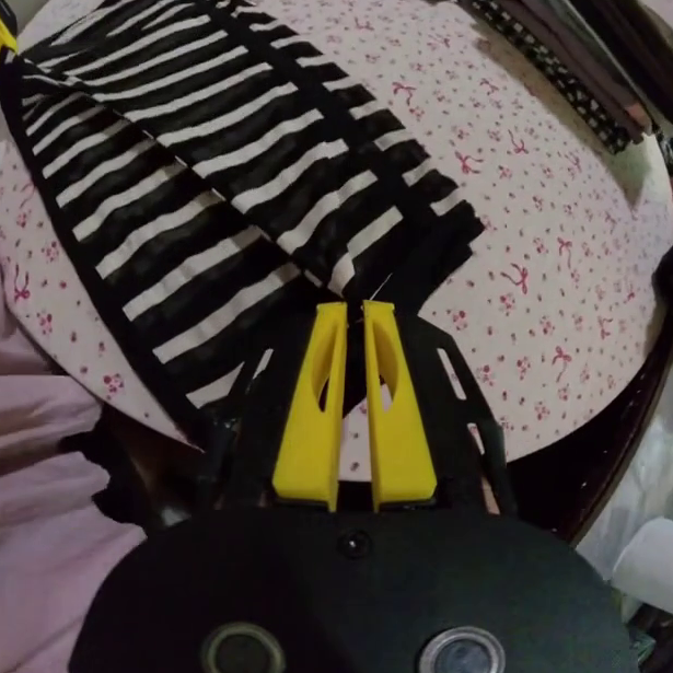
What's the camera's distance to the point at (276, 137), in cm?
I'd say 18.1 cm.

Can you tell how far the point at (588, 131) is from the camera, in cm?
Roughly 26.7 cm from the viewpoint.

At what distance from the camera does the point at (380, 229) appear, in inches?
Looks like 7.4 in.

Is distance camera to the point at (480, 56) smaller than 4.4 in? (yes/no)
no

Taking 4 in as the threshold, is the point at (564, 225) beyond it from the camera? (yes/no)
yes

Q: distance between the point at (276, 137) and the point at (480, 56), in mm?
The distance is about 297 mm.

